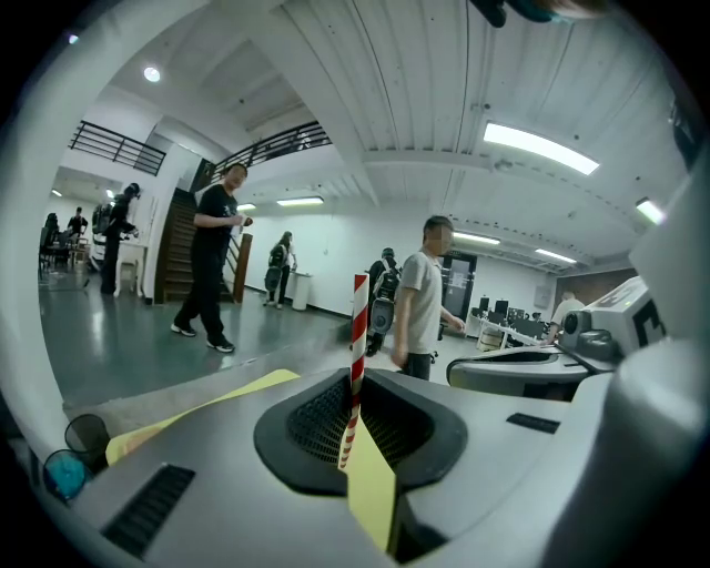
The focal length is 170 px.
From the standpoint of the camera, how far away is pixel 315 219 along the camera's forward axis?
3707mm

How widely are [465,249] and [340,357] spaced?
4275mm

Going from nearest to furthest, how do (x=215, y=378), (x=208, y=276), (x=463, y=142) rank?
(x=215, y=378) < (x=208, y=276) < (x=463, y=142)

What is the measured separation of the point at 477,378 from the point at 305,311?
11.326ft

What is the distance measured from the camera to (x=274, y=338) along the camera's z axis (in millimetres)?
1799

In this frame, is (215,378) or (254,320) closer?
(215,378)

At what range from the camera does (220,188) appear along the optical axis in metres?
1.060

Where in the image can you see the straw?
[357,321]

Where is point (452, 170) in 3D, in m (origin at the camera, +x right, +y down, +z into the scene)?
(1.424, -1.665, 1.958)

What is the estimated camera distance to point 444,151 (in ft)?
5.435

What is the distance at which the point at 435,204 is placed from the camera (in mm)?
3004

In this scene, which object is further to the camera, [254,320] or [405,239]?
[405,239]

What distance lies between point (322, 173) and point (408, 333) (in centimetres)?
280.9

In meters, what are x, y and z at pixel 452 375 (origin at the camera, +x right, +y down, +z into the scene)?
(0.083, 0.078, 0.121)

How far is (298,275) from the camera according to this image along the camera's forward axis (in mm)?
3288

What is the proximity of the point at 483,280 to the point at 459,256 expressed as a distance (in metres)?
1.006

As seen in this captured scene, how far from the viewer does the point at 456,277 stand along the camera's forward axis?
4726mm

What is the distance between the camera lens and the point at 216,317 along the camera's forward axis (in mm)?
1187
